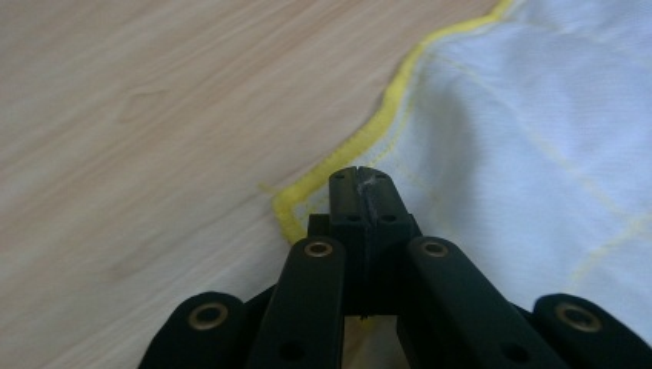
Question: What distance separates the point at column 558, row 274 from the camera?
Answer: 4.0 inches

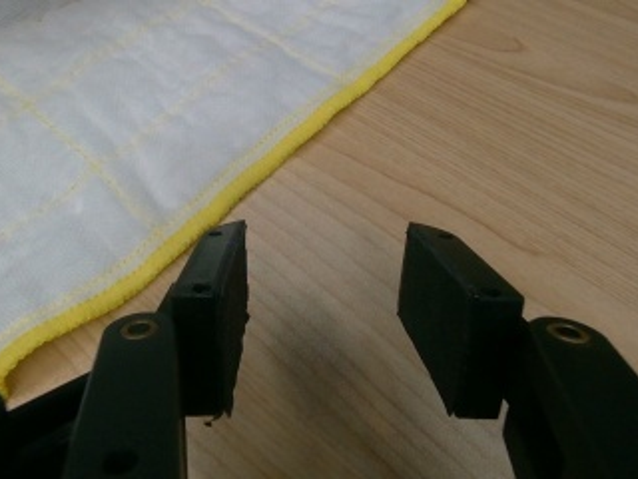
Question: What distance separates the point at column 539, row 240 from the camera?
Answer: 5.8 inches

